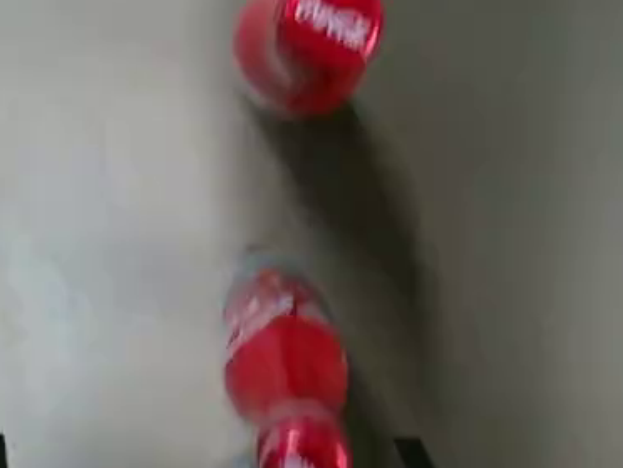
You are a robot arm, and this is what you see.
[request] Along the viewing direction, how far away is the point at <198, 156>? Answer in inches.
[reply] The depth is 14.0 in.
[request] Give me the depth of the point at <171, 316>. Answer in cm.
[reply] It's about 37.4 cm away.
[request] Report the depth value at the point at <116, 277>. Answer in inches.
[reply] I'd estimate 14.4 in.
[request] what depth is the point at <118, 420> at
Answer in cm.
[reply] It's about 38.3 cm away.
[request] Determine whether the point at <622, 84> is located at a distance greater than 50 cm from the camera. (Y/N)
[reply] N
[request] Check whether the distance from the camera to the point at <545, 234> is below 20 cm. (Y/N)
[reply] N
